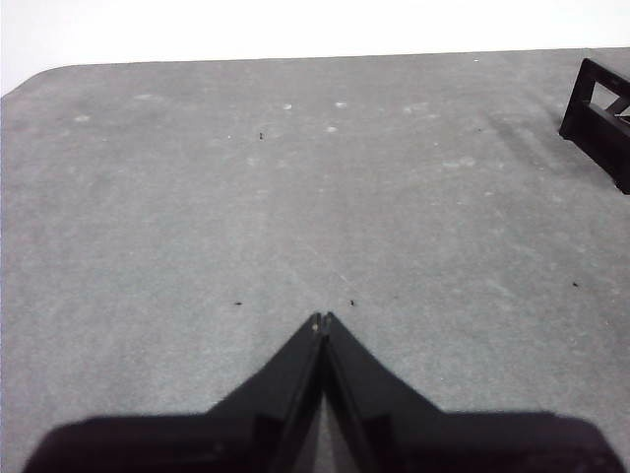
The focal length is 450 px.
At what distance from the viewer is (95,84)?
24.50 inches

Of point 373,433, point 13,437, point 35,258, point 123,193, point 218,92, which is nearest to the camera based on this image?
point 373,433

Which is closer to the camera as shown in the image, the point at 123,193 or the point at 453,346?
the point at 453,346

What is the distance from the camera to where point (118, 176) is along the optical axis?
41.5 centimetres

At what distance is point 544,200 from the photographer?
1.236 feet

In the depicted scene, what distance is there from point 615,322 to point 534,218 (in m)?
0.109

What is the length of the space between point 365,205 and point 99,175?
0.815ft

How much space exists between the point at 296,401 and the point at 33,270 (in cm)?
30.5

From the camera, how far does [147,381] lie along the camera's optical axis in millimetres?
243

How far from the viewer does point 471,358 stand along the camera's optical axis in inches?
9.95

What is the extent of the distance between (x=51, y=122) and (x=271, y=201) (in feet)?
1.035

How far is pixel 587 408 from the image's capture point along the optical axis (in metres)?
0.228

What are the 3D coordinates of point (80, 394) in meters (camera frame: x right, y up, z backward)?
(-0.128, -0.083, -0.237)

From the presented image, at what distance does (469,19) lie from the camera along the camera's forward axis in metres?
0.696

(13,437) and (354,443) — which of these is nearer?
(354,443)

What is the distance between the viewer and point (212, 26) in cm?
67.7

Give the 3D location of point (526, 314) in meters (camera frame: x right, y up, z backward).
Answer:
(0.126, -0.048, -0.277)

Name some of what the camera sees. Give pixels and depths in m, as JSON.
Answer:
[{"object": "plate rack", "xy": [599, 112], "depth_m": 0.419}]
